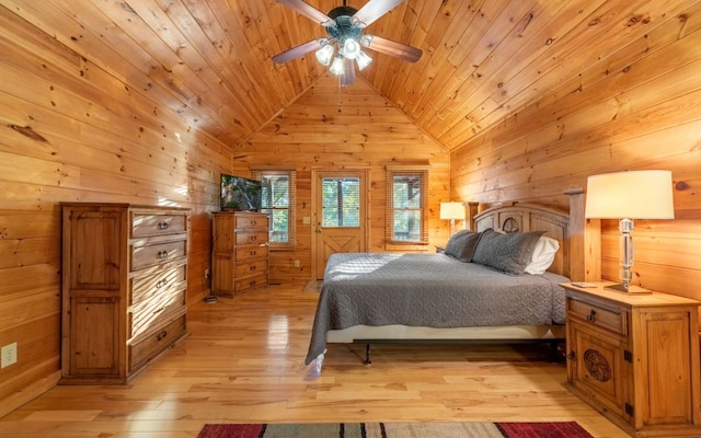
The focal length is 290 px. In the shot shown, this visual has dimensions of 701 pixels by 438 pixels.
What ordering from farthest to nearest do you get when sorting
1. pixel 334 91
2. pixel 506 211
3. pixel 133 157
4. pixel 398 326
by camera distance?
pixel 334 91 → pixel 506 211 → pixel 133 157 → pixel 398 326

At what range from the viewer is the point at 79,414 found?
1717mm

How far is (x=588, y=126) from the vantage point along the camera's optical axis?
2391 millimetres

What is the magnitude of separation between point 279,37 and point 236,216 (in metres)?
2.44

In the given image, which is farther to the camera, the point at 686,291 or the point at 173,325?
the point at 173,325

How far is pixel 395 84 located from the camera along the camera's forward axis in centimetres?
454

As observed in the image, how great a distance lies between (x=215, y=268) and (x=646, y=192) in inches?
182

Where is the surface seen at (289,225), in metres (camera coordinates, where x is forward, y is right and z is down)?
(5.31, -1.12, 0.11)

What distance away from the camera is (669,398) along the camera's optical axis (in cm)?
152

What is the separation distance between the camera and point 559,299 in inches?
88.0

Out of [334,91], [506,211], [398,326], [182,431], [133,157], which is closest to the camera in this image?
[182,431]

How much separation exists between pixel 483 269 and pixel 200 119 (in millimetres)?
3924

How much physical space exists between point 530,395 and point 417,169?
3909mm

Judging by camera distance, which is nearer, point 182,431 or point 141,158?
point 182,431

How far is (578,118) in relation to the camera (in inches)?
98.2

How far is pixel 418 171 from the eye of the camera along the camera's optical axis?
527 centimetres

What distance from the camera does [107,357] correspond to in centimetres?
202

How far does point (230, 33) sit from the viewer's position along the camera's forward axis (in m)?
2.86

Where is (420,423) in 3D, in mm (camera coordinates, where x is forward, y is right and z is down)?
(1645, 395, 1160)

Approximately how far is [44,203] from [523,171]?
424 centimetres

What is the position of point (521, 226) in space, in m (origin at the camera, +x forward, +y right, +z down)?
(3.16, 1.87, 0.08)

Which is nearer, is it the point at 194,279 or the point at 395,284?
the point at 395,284

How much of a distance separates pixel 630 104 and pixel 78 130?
13.2ft
